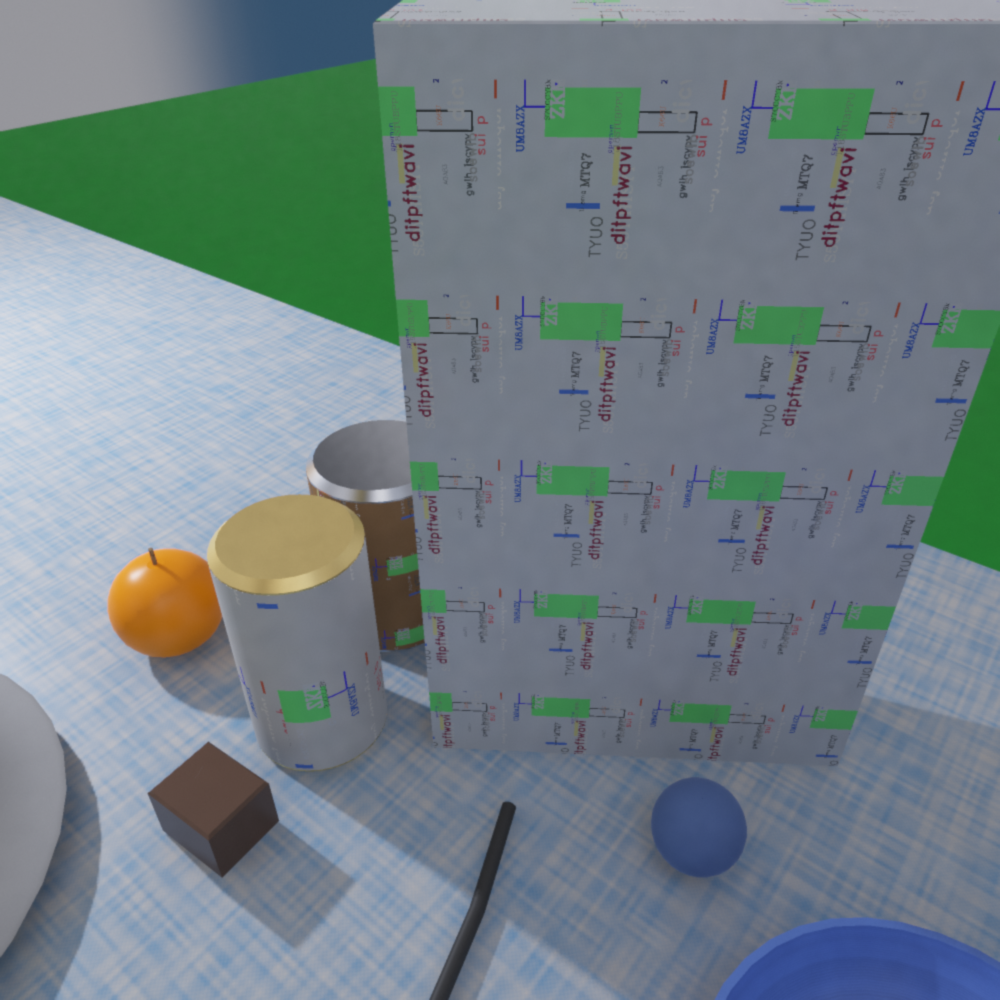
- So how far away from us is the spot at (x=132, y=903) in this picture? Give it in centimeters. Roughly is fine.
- approximately 36cm
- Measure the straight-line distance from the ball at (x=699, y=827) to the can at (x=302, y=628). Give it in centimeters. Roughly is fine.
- approximately 18cm
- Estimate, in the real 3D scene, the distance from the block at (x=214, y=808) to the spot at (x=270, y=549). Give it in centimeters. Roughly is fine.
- approximately 11cm
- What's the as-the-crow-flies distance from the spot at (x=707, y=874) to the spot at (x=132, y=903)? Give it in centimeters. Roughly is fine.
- approximately 24cm
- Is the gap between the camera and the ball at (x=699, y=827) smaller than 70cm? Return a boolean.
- true
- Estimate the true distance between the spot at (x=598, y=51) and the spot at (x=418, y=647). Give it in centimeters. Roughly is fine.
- approximately 32cm
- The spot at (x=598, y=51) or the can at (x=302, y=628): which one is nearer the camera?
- the spot at (x=598, y=51)
